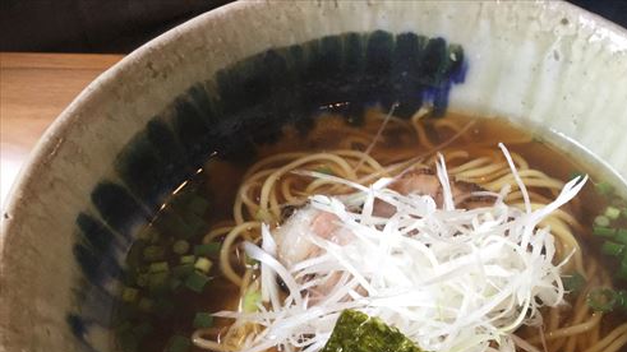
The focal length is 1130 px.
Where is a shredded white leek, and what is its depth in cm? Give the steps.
Location: (410, 277)
Edges: (219, 313), (563, 264)
Span in the image = sqrt((563 - 219)^2 + (313 - 264)^2) = 347 px
Physical span ≈ 9.3 cm
Distance = focal length * physical span / span in the image = 1130 * 9.3 / 347 = 30.3 cm
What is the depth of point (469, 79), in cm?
34.0
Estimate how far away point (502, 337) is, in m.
0.292
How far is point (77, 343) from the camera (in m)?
0.273
